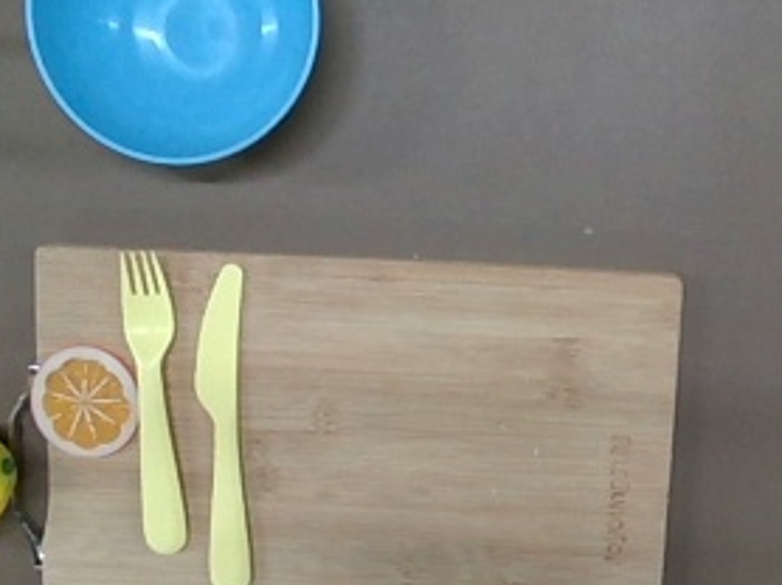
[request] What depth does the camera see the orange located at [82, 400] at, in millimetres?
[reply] 558 millimetres
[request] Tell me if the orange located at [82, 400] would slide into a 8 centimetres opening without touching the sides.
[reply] yep
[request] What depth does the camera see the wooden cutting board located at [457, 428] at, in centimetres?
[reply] 56.3 centimetres
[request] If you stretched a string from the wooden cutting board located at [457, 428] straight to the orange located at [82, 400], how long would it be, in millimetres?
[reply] 193 millimetres
